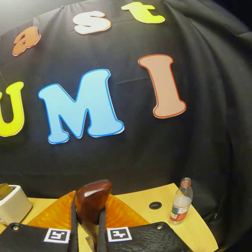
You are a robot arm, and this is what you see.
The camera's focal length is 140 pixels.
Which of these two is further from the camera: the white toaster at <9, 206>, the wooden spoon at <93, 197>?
The white toaster.
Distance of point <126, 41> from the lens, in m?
~0.545 meters.
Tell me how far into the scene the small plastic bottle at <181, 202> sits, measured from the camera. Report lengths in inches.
~13.5 inches.
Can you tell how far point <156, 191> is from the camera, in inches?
~24.2 inches.
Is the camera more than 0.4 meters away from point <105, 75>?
Yes.
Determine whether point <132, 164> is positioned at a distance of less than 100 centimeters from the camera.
Yes.
